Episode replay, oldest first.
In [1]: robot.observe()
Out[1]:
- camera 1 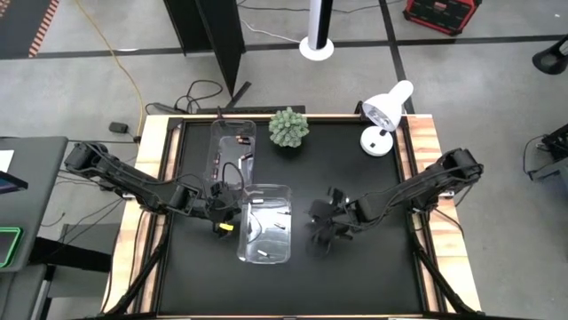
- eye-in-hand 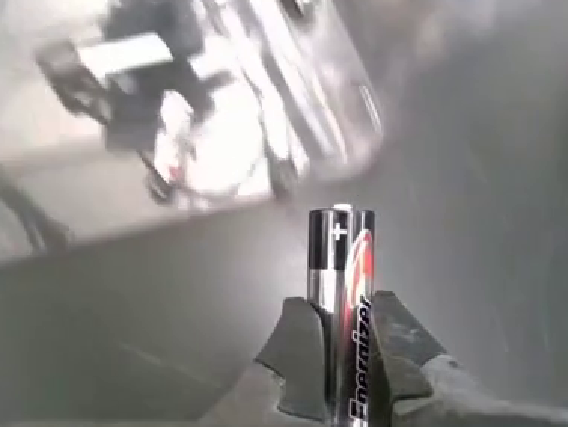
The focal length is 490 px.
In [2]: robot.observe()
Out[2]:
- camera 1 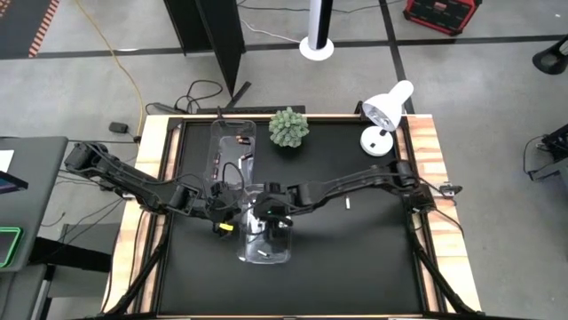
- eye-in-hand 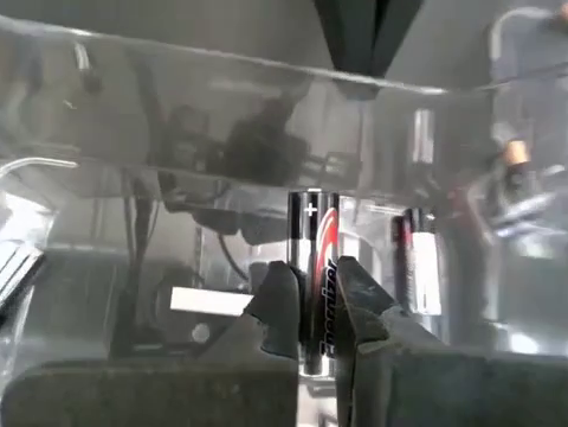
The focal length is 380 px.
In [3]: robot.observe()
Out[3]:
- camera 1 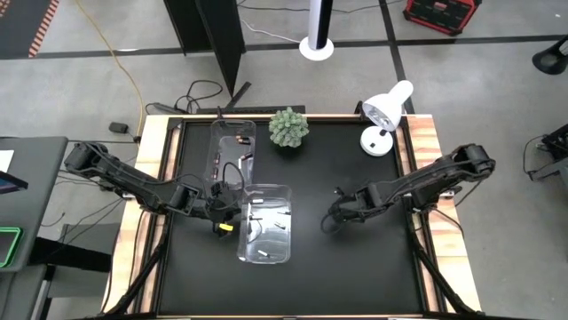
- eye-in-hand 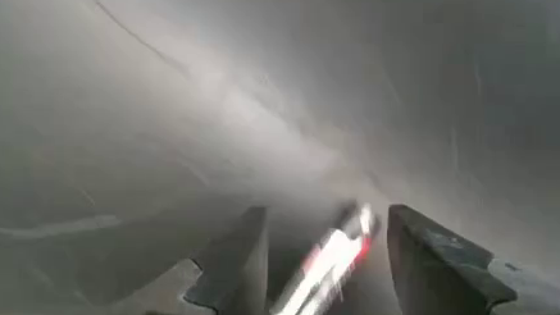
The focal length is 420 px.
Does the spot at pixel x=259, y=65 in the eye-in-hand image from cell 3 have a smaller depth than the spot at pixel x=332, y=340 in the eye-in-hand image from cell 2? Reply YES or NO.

NO.

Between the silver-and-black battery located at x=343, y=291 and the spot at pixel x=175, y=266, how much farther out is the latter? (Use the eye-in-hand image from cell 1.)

4.2 in.

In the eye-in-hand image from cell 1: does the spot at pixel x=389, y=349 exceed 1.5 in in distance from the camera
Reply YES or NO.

YES.

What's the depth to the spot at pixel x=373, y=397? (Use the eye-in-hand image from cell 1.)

2.5 in.

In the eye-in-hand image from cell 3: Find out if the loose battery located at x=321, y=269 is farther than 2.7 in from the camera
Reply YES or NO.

YES.

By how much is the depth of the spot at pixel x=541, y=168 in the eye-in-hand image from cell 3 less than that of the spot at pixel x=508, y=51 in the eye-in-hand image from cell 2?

3.0 in.

